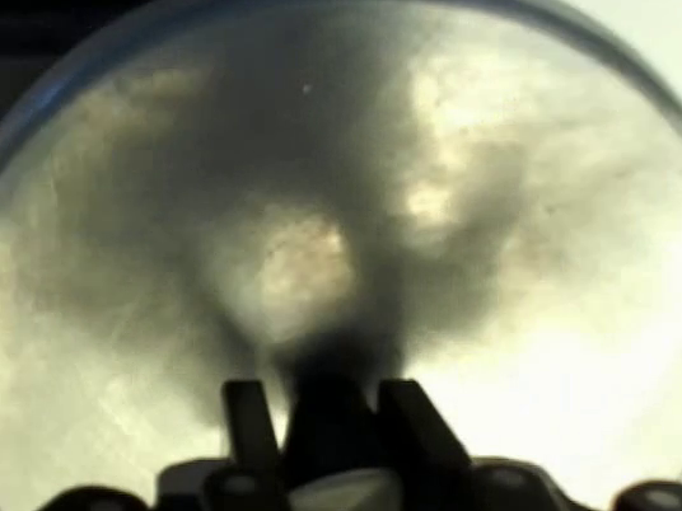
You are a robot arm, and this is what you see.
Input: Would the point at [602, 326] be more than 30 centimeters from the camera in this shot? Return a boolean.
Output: false
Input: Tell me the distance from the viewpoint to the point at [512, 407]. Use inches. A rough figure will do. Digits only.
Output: 7
